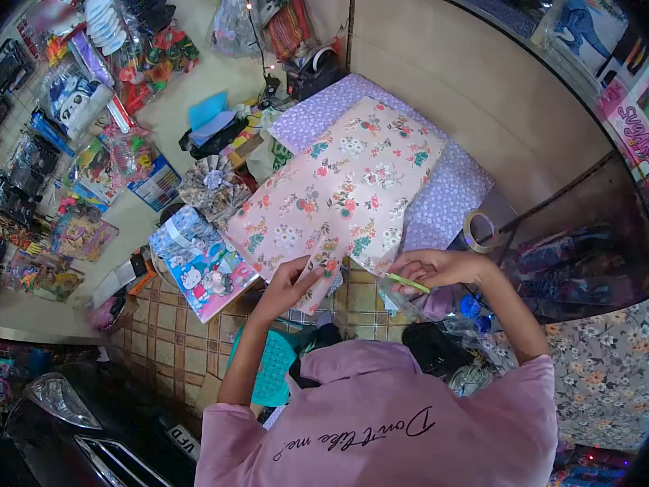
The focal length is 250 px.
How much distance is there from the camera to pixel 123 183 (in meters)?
0.868

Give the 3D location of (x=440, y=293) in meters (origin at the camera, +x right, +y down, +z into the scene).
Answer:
(0.413, 0.177, 0.806)

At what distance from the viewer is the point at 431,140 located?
44.7cm

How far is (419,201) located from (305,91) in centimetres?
40.0

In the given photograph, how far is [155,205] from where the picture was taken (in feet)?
4.265

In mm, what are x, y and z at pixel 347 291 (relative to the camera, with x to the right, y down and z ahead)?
(136, 283, 1454)

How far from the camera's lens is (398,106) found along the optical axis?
571mm

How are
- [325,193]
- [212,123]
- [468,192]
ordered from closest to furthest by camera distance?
[325,193]
[468,192]
[212,123]

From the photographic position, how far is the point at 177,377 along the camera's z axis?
128.6 centimetres

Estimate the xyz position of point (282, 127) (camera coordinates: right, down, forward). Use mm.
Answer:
(-103, -290, 568)

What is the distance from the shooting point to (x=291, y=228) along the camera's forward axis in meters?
0.448

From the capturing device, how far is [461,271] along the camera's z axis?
32.1cm

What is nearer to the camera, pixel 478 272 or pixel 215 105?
pixel 478 272

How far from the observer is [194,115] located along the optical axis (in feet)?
3.505

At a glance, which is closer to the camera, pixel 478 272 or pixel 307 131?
pixel 478 272

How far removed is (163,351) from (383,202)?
1695 mm

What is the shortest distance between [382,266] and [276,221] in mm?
207

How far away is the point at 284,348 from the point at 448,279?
0.718m

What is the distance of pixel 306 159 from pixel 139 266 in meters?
1.602

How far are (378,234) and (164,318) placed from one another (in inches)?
63.17

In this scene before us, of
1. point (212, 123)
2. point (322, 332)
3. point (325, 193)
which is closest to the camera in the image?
point (325, 193)

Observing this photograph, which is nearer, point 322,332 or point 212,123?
point 212,123

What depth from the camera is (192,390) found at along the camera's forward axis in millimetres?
1265
